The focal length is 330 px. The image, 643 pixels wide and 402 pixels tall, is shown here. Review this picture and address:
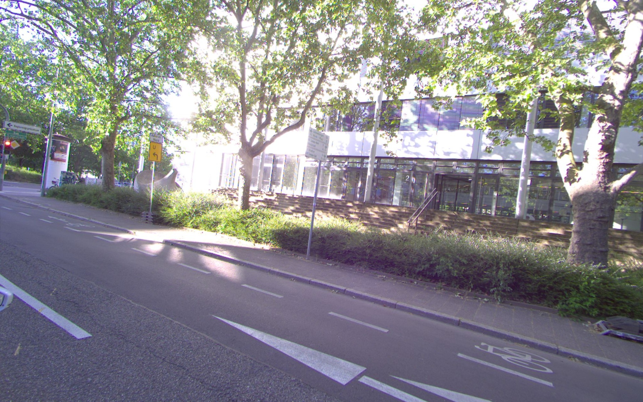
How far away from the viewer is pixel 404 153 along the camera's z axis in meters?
21.6

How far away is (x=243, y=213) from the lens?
11836 millimetres

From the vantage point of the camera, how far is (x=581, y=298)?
20.8 feet

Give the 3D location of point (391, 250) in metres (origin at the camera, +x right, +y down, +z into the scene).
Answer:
(1.81, 1.03, 8.77)

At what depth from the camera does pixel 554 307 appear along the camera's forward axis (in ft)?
21.7

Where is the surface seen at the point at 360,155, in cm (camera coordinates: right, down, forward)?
(266, -367, 2330)

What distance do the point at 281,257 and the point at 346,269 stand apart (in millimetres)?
1967

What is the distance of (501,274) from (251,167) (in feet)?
29.7

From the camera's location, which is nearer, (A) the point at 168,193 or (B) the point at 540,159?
(A) the point at 168,193

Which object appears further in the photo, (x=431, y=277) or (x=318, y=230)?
(x=318, y=230)

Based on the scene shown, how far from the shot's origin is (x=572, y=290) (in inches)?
255

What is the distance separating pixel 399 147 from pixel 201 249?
52.2 ft

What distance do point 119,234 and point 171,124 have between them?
1130 centimetres

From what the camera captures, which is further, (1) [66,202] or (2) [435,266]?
(1) [66,202]

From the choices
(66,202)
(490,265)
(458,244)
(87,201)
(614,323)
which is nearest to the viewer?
(614,323)

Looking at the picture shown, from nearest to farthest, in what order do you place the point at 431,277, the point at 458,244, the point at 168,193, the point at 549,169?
1. the point at 431,277
2. the point at 458,244
3. the point at 168,193
4. the point at 549,169

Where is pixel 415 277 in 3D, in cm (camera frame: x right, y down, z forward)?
(228, 160, 812)

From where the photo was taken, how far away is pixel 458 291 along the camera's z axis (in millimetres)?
7472

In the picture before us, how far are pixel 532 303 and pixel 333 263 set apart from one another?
472 centimetres

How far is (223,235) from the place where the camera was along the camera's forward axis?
38.1 feet

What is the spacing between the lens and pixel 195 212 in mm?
12756

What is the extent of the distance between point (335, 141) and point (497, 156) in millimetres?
10787

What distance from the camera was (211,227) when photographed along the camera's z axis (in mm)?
12137
